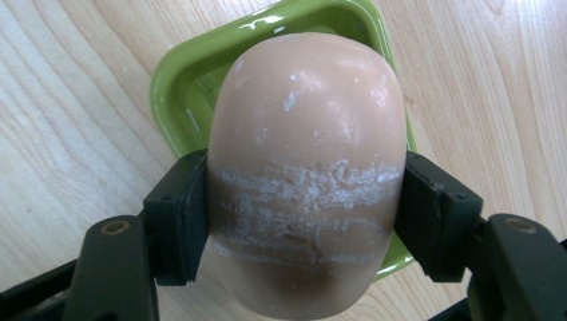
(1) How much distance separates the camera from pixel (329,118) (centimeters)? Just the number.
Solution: 6.8
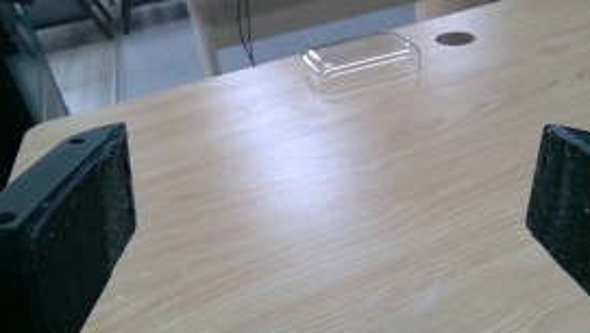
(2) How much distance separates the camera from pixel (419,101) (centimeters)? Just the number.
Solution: 48.9
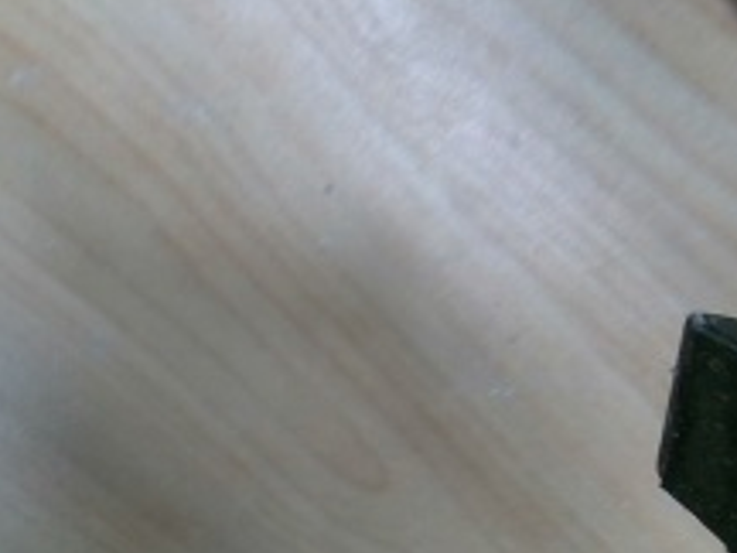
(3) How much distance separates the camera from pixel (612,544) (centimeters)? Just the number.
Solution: 15.9
